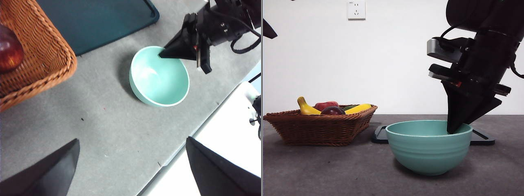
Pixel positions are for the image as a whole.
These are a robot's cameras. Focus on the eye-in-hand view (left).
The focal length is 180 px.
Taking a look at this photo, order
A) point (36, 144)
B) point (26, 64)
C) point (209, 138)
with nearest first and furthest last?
point (36, 144), point (26, 64), point (209, 138)

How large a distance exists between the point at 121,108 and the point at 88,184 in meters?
0.138

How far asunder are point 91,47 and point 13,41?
137 millimetres

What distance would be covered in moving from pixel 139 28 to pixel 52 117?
0.269 m

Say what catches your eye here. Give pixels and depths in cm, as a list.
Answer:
- basket (49,61): 29.8 cm
- dark red fruit (8,50): 24.3 cm

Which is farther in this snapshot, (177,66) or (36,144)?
(177,66)

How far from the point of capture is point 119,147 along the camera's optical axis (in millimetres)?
321

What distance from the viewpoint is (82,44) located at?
0.357 m

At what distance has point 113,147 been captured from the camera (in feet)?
1.038

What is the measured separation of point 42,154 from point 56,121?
0.171 ft

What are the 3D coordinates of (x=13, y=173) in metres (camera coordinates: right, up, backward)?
(-0.164, -0.103, -0.252)

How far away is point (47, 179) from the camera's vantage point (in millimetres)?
85

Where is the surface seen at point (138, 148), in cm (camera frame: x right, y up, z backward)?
(0.9, -9.0, -33.4)

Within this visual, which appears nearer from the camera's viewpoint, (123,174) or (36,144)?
(36,144)

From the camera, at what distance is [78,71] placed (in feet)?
1.111

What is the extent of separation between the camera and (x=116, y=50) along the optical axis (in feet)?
1.272

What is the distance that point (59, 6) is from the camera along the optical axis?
1.202ft

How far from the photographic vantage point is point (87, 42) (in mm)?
363
